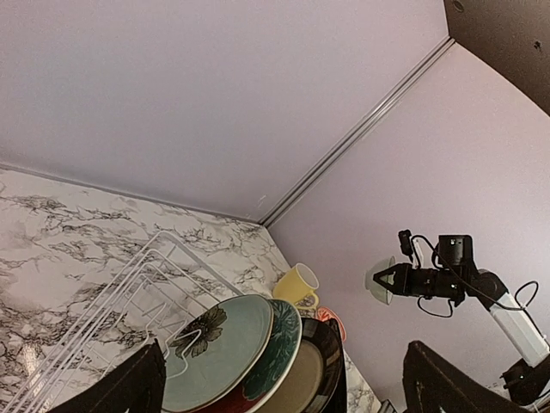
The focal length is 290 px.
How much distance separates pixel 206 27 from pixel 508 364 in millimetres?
1060

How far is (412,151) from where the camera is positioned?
810 mm

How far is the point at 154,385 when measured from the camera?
8.3 cm

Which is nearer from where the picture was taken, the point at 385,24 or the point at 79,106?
the point at 79,106

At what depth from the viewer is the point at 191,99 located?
528 millimetres

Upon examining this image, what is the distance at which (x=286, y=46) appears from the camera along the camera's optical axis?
1.781ft

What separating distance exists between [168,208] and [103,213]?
0.194 metres

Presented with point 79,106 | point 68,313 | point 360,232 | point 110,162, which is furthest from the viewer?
point 360,232

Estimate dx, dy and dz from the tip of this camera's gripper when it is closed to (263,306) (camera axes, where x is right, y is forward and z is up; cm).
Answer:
(-2.2, 25.3, -6.3)

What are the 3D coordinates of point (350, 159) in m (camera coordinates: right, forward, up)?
(0.228, 0.919, 0.172)

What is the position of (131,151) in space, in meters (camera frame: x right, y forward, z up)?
(-0.306, 0.533, 0.126)

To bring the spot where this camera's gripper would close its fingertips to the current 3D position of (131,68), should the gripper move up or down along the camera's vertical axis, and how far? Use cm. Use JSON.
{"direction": "up", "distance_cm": 29.9}

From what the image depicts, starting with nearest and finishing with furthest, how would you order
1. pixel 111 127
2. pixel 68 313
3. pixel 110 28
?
pixel 68 313
pixel 110 28
pixel 111 127

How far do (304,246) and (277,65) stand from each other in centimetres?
58.6

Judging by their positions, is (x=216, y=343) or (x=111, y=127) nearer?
(x=216, y=343)

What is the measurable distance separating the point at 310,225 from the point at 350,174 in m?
0.214

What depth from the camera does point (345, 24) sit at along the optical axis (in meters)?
0.563

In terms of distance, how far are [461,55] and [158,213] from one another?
1.034 metres

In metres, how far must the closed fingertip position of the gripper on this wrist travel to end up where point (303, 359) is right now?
0.298

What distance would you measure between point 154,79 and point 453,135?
0.799m

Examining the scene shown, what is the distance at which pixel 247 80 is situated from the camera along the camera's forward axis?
564mm

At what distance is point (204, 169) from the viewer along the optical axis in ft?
2.278

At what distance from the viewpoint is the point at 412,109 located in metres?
0.826

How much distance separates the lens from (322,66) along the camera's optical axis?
63.6 cm

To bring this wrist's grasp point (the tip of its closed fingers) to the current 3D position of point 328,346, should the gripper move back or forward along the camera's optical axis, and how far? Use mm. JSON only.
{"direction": "forward", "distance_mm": 253}

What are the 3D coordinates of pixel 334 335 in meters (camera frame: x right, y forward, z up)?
(0.071, 0.352, -0.160)
